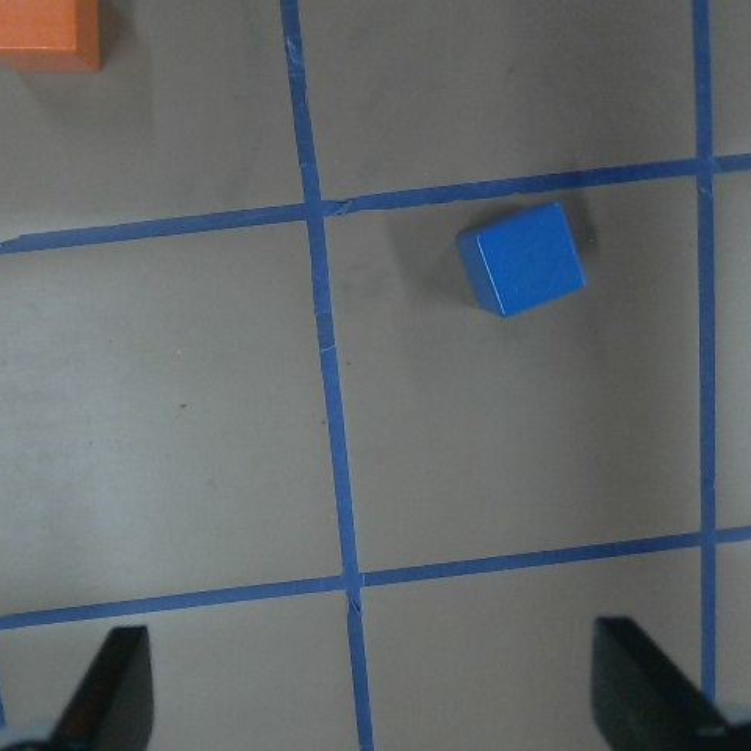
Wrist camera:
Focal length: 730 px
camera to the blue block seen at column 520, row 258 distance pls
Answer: About 39.4 cm
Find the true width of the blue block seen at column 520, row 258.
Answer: About 5.9 cm
